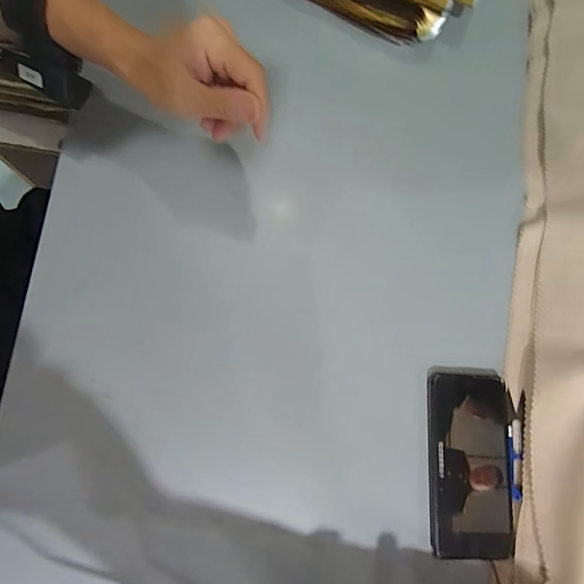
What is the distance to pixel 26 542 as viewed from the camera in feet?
1.08

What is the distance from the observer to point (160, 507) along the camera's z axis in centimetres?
34.8

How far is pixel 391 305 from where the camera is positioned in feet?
1.40

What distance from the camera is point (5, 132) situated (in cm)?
75.9

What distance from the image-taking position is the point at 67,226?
40.3 cm

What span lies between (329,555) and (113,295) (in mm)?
337

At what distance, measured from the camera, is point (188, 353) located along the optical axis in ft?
1.42

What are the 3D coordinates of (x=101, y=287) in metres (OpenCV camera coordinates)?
(-0.208, -0.005, 0.415)

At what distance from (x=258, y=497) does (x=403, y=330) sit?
0.23m

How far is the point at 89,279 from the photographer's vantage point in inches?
16.22

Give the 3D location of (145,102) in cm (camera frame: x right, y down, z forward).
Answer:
(-15.8, -20.4, 41.0)

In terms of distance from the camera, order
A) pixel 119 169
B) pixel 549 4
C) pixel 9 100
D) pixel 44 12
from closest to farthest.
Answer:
pixel 44 12 → pixel 119 169 → pixel 549 4 → pixel 9 100

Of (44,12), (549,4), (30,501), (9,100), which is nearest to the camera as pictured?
(44,12)

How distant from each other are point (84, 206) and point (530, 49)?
0.56m

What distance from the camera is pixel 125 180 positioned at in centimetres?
40.0

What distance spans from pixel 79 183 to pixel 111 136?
0.06 meters

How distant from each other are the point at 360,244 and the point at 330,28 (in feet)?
0.86

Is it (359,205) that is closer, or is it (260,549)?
(260,549)

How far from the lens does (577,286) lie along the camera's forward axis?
0.40 m

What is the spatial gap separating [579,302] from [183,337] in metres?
0.42

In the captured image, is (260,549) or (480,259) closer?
(260,549)

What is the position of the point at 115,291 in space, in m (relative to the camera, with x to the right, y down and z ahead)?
(-0.195, 0.000, 0.421)

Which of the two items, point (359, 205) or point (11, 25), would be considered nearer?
point (11, 25)
